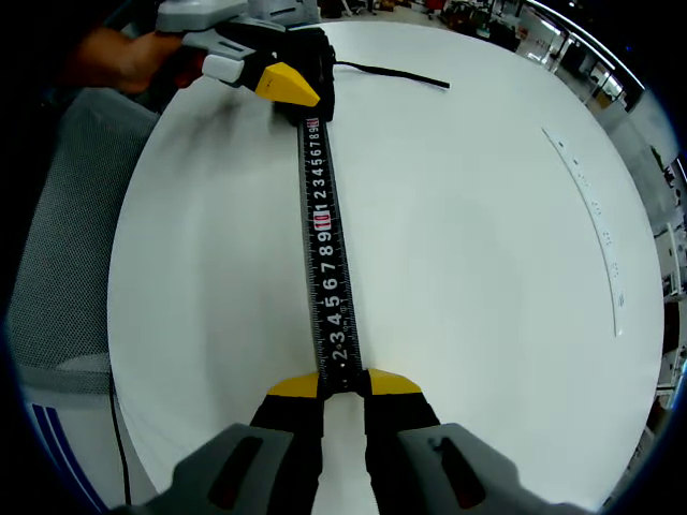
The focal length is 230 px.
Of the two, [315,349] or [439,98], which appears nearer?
[315,349]

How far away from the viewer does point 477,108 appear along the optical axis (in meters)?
0.184

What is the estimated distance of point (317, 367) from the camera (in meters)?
0.125

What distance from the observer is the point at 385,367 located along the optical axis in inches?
4.88

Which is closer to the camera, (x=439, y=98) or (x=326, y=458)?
(x=326, y=458)

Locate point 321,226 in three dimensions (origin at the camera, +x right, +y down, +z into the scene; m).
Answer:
(-0.014, -0.022, 0.131)

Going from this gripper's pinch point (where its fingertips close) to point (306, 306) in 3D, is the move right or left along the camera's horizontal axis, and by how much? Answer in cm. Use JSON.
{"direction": "left", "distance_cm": 2.8}

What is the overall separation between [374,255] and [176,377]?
175 mm

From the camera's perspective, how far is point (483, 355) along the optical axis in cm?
12.2

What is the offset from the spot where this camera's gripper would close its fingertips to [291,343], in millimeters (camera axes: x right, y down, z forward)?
(-37, -14, 4)

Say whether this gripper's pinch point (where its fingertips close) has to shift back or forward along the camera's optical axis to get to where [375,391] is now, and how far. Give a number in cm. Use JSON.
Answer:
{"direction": "back", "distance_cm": 4.1}

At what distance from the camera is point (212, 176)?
166 mm

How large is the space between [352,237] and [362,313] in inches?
1.91

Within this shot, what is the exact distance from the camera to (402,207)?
0.150 meters

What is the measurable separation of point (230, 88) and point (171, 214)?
0.206m

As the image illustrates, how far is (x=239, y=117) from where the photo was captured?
0.188 metres

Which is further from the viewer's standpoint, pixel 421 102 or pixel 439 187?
pixel 421 102

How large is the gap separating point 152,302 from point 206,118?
0.714 feet

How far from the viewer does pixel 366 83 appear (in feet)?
0.639

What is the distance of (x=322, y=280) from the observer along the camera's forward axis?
0.122m

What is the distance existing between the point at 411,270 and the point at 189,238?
0.169 meters

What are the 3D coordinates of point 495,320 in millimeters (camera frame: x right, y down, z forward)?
(102, 38, 127)

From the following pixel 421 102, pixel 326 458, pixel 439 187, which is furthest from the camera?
pixel 421 102

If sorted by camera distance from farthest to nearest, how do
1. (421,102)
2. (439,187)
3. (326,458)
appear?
(421,102), (439,187), (326,458)

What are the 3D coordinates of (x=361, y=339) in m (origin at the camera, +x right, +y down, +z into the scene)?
(0.009, 0.044, 0.129)

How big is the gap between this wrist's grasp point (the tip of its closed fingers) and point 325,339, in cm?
3.0
